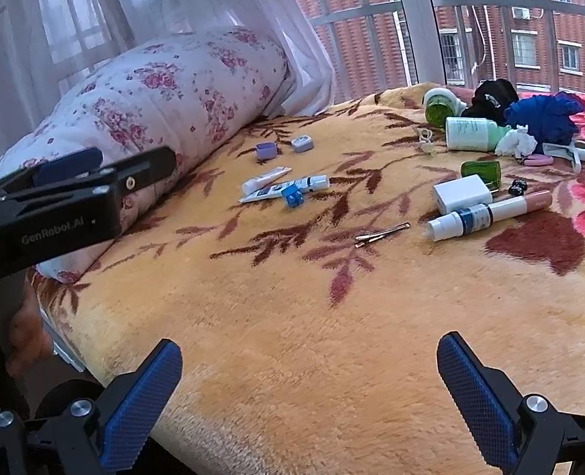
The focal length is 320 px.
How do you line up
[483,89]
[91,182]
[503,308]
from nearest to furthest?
[91,182] < [503,308] < [483,89]

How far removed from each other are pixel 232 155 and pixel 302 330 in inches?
16.68

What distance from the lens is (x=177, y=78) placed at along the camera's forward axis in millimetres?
470

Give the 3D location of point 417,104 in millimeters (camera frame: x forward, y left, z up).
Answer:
(528, -232, 254)

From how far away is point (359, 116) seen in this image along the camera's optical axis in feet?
1.838

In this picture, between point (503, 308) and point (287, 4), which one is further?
point (287, 4)

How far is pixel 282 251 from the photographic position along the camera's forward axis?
0.308m

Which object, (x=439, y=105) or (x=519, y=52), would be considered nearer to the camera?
(x=439, y=105)

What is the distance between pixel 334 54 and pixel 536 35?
0.518m

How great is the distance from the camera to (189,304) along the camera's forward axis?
0.263 m

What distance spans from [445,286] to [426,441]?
0.129 m

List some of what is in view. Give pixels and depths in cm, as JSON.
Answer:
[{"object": "metal clip", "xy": [381, 234], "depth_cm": 29.4}, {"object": "crumpled white tissue", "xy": [516, 142], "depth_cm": 31.8}]

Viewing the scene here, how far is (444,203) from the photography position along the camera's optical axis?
27.5 cm

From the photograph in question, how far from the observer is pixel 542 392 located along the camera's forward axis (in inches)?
4.44

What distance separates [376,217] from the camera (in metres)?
0.317

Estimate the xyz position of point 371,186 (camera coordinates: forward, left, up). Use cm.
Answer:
(35.8, -9.1, 6.0)

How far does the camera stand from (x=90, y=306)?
0.296 m

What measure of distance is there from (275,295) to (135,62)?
495mm
